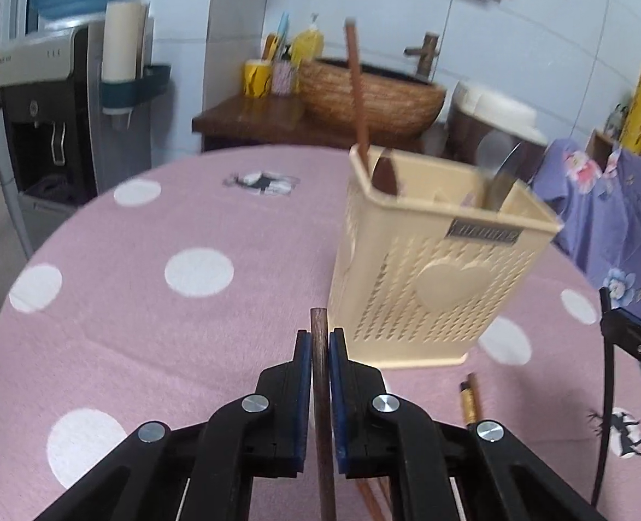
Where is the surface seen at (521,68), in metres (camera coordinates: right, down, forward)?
(0.684, -0.648, 0.851)

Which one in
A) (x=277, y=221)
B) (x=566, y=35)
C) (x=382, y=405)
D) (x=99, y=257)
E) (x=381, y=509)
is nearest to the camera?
(x=382, y=405)

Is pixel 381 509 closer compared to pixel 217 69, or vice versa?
pixel 381 509

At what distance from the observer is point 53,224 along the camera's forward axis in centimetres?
65.0

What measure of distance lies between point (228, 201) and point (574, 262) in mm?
773

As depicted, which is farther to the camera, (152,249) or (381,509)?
(152,249)

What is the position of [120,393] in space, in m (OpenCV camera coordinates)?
(-0.148, 0.099, 0.202)

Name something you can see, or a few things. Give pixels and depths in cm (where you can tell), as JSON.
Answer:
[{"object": "brown wooden chopstick", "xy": [322, 433]}, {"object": "pink dotted tablecloth", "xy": [145, 324], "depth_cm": 25.5}, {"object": "black gold-banded chopstick", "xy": [466, 398], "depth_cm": 24.3}, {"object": "cream perforated utensil basket", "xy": [439, 281], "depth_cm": 19.9}, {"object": "water dispenser", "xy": [46, 105]}]

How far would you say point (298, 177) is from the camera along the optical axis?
0.506m

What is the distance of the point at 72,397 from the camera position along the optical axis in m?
0.186

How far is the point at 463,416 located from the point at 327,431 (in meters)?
0.180

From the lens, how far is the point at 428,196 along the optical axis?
0.765 feet

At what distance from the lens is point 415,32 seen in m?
0.860

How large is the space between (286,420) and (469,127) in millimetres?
712

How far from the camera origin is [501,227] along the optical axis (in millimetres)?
174

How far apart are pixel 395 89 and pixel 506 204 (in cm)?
49.9

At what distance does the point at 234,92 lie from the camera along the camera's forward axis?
0.881 metres

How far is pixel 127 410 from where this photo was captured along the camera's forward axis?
0.634ft
